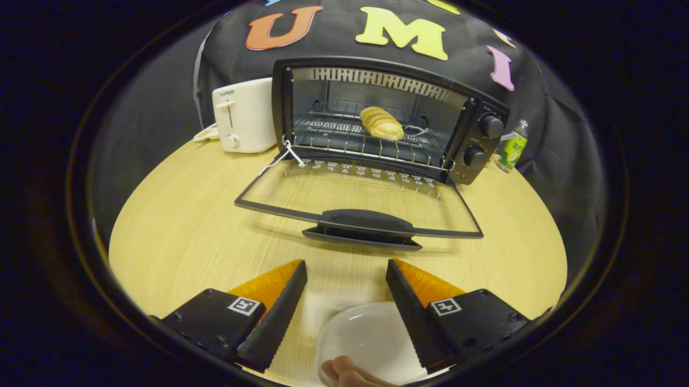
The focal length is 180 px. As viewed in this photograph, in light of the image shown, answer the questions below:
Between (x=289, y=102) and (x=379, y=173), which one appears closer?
(x=289, y=102)

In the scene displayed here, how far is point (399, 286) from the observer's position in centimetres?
10.7

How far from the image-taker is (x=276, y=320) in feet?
0.219

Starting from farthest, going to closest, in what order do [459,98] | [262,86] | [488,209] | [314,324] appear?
[488,209] → [262,86] → [459,98] → [314,324]

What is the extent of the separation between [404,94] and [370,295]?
0.445 metres

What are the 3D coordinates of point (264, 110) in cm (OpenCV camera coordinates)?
(-13.0, -16.0, 21.7)

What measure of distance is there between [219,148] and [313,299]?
0.389 m

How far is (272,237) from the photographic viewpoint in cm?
16.8

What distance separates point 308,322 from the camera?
4.17 inches

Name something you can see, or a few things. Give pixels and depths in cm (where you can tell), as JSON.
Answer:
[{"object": "pale plastic tray", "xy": [366, 336]}, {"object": "wooden table", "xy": [177, 236]}, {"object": "toaster oven door", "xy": [355, 193], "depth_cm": 22.9}, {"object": "wire rack", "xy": [350, 141]}, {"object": "white toaster", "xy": [243, 114], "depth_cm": 20.5}, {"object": "small green-labelled bottle", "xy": [512, 148]}]

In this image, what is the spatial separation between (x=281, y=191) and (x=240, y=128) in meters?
0.149

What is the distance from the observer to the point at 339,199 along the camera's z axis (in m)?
0.218

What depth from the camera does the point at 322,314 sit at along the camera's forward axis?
0.114 metres

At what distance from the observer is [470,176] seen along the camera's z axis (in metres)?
0.229

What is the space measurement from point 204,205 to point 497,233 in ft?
1.423

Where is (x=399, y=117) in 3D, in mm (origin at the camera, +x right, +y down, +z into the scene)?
(120, -228, 366)

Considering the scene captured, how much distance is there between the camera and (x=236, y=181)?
0.228 metres

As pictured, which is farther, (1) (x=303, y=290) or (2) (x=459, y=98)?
(2) (x=459, y=98)
